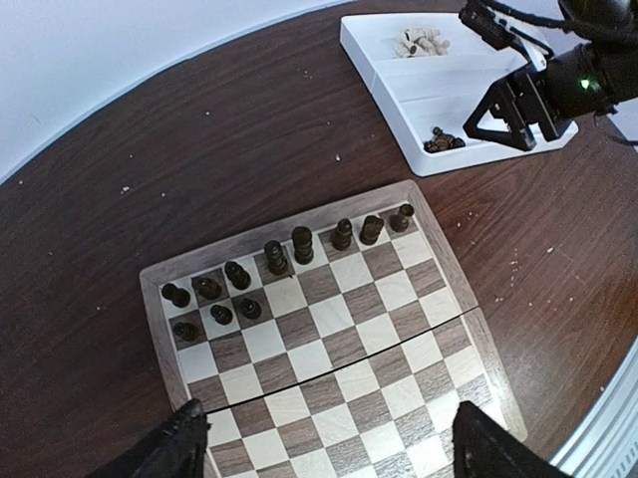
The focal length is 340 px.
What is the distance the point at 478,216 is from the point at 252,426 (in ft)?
1.021

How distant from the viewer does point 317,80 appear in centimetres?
41.0

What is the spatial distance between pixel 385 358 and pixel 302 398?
0.077 meters

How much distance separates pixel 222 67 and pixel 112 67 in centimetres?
17.3

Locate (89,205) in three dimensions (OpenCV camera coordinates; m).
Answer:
(-0.290, -0.052, 0.334)

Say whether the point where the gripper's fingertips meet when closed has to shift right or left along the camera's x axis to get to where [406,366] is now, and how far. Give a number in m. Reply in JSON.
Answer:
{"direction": "right", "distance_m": 0.065}

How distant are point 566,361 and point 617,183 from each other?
31.1cm

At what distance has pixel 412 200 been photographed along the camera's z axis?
0.322 meters

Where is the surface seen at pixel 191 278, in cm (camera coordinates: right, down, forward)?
(-12.3, 2.7, 28.6)

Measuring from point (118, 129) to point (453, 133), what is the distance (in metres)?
0.441

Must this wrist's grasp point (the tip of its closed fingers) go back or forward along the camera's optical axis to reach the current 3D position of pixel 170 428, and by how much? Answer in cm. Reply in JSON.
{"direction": "back", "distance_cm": 2.1}

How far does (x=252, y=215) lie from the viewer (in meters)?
0.337

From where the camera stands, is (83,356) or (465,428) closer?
(465,428)

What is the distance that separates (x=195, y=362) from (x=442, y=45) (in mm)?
523

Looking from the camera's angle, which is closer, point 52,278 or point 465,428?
point 465,428

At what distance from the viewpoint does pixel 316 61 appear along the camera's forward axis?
0.424m

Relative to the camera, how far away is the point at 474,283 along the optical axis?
0.321 m

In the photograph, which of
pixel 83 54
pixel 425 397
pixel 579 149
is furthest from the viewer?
pixel 579 149

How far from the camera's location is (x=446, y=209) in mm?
349

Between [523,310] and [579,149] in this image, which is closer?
[523,310]

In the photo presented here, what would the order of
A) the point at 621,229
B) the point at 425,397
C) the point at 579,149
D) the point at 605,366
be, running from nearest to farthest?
the point at 425,397, the point at 605,366, the point at 621,229, the point at 579,149

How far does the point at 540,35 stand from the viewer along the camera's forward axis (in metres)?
0.513

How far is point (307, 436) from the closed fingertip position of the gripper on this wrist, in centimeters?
18.2

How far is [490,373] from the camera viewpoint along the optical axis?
26.6 cm

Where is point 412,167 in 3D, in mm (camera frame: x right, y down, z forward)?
(93, -90, 357)

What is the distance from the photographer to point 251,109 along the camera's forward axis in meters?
0.387

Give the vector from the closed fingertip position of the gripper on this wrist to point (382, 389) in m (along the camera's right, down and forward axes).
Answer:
(0.044, 0.064, 0.167)
